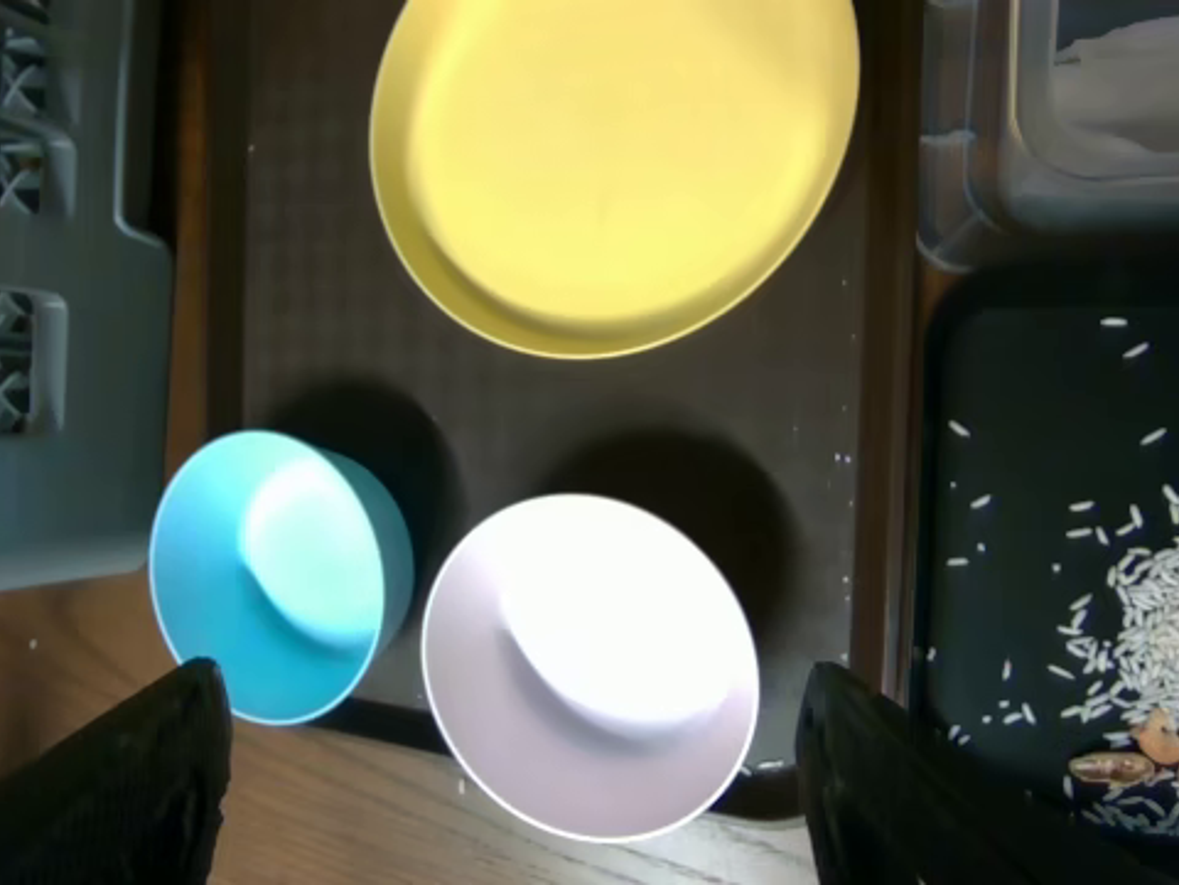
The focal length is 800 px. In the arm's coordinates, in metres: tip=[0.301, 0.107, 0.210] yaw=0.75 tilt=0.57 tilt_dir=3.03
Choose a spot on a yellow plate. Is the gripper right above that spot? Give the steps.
Yellow plate: at (612, 133)
Spot straight below the gripper: (734, 530)
Error right in the picture ≈ -0.045 m
Error up in the picture ≈ 0.153 m
Picture right, in the arm's axes = (cos(yaw), sin(yaw)) = (cos(0.75), sin(0.75)) = (0.732, 0.682)
Picture up, in the arm's axes = (-sin(yaw), cos(yaw)) = (-0.682, 0.732)
Move = error right * picture right + error up * picture up = -0.045 * (0.732, 0.682) + 0.153 * (-0.682, 0.732) = (-0.137, 0.081) m
Target = tip + move = (0.301, 0.107) + (-0.137, 0.081) = (0.164, 0.188) m
Length of the move = sqrt((-0.137)^2 + 0.081^2) = 0.159 m
Lined up (within 0.02 m)? 0.159 >= 0.02, so no
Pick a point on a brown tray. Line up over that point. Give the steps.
Brown tray: at (733, 428)
Spot straight below the gripper: (734, 530)
Error right in the picture ≈ 0.000 m
Error up in the picture ≈ 0.038 m
Picture right, in the arm's axes = (cos(yaw), sin(yaw)) = (cos(0.75), sin(0.75)) = (0.732, 0.682)
Picture up, in the arm's axes = (-sin(yaw), cos(yaw)) = (-0.682, 0.732)
Move = error right * picture right + error up * picture up = 0.000 * (0.732, 0.682) + 0.038 * (-0.682, 0.732) = (-0.026, 0.028) m
Target = tip + move = (0.301, 0.107) + (-0.026, 0.028) = (0.275, 0.135) m
Length of the move = sqrt((-0.026)^2 + 0.028^2) = 0.038 m
Lined up before the move (within 0.02 m)? 0.038 >= 0.02, so no
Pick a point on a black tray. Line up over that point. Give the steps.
Black tray: at (1059, 404)
Spot straight below the gripper: (734, 530)
Error right in the picture ≈ 0.103 m
Error up in the picture ≈ 0.046 m
Picture right, in the arm's axes = (cos(yaw), sin(yaw)) = (cos(0.75), sin(0.75)) = (0.732, 0.682)
Picture up, in the arm's axes = (-sin(yaw), cos(yaw)) = (-0.682, 0.732)
Move = error right * picture right + error up * picture up = 0.103 * (0.732, 0.682) + 0.046 * (-0.682, 0.732) = (0.044, 0.104) m
Target = tip + move = (0.301, 0.107) + (0.044, 0.104) = (0.345, 0.211) m
Length of the move = sqrt(0.044^2 + 0.104^2) = 0.113 m
Lined up before the move (within 0.02 m)? 0.113 >= 0.02, so no
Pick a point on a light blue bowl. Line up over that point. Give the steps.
Light blue bowl: at (278, 532)
Spot straight below the gripper: (734, 530)
Error right in the picture ≈ -0.206 m
Error up in the picture ≈ -0.010 m
Picture right, in the arm's axes = (cos(yaw), sin(yaw)) = (cos(0.75), sin(0.75)) = (0.732, 0.682)
Picture up, in the arm's axes = (-sin(yaw), cos(yaw)) = (-0.682, 0.732)
Move = error right * picture right + error up * picture up = -0.206 * (0.732, 0.682) + (-0.010) * (-0.682, 0.732) = (-0.144, -0.148) m
Target = tip + move = (0.301, 0.107) + (-0.144, -0.148) = (0.157, -0.041) m
Length of the move = sqrt((-0.144)^2 + (-0.148)^2) = 0.206 m
Lined up before the move (within 0.02 m)? 0.206 >= 0.02, so no
